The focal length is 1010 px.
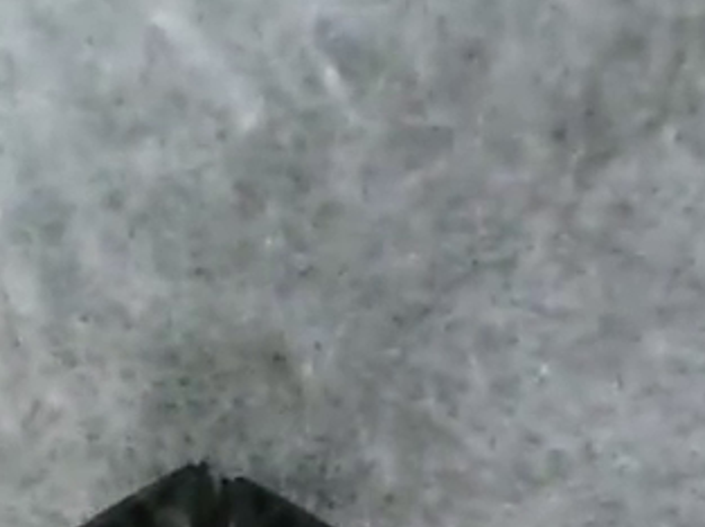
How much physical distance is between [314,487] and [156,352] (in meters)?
0.026

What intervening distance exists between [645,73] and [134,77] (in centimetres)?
5.7

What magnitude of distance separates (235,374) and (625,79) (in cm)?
5.6

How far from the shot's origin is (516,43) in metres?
0.117

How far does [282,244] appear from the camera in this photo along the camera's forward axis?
0.388ft

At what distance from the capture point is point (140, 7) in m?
0.113

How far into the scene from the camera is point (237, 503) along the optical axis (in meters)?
0.114

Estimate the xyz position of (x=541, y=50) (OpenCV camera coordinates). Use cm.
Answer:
(2.1, -2.4, 11.7)

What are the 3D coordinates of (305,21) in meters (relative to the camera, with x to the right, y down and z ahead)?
(-0.005, -0.027, 0.114)

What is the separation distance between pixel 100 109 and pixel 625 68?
59mm

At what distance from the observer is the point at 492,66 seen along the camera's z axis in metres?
0.117

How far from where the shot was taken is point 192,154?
0.381ft

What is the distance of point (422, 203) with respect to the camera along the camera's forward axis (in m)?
0.119

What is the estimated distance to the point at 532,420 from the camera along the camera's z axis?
0.124m

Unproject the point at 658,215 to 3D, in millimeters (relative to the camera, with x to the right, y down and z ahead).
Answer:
(35, -5, 121)

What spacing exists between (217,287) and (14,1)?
3.8cm

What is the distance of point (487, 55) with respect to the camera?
11.7cm
